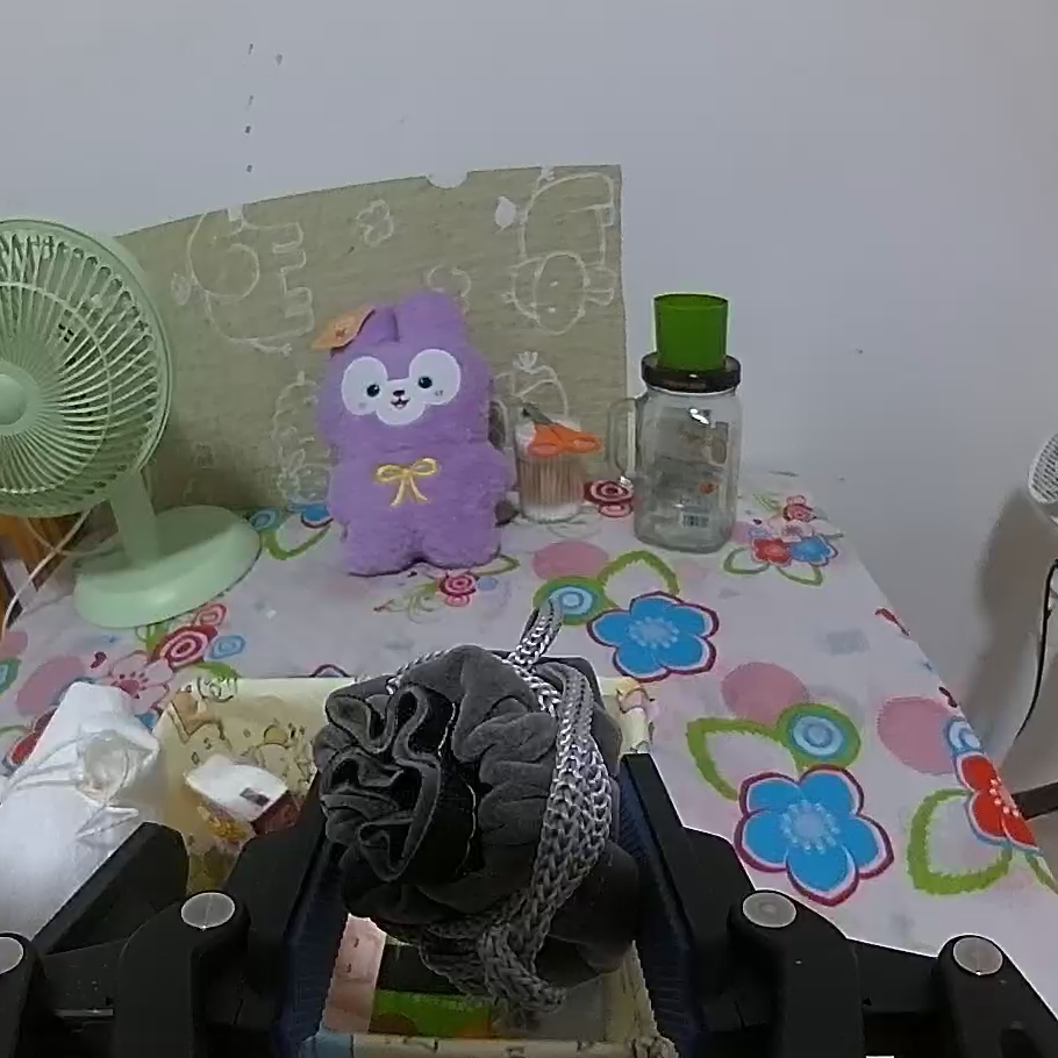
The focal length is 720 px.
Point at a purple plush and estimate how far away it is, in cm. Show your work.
Position in the image: (417, 471)
Edges: (328, 444), (488, 424)
Size in pixels = √((488 − 328)² + (444 − 424)²) = 161 px
Physical size ≈ 12.2 cm
Depth = focal length × physical size ÷ size in pixels = 720 × 12.2 ÷ 161 = 54.6 cm
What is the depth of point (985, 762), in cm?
32.2
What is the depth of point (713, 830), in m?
0.32
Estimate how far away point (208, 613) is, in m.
0.52
